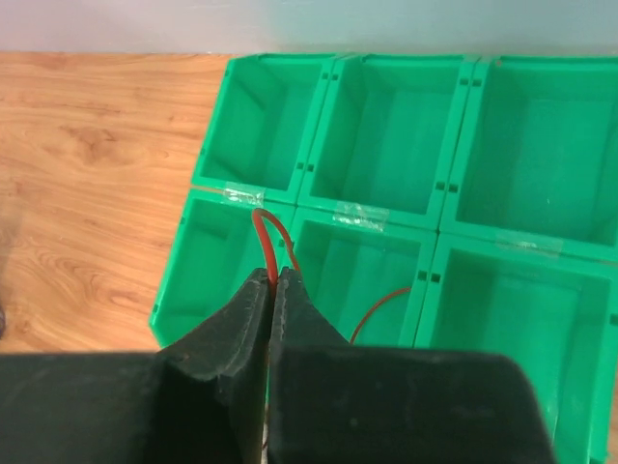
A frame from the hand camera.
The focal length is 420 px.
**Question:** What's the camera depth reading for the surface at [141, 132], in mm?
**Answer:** approximately 561 millimetres

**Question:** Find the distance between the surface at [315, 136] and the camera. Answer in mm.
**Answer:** approximately 374 millimetres

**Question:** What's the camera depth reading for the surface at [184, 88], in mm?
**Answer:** approximately 551 millimetres

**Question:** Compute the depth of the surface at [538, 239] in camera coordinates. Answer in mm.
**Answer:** approximately 295 millimetres

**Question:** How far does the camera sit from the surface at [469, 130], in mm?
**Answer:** approximately 328 millimetres

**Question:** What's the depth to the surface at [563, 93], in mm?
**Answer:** approximately 372 millimetres

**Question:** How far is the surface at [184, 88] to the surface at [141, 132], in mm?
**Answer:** approximately 87 millimetres

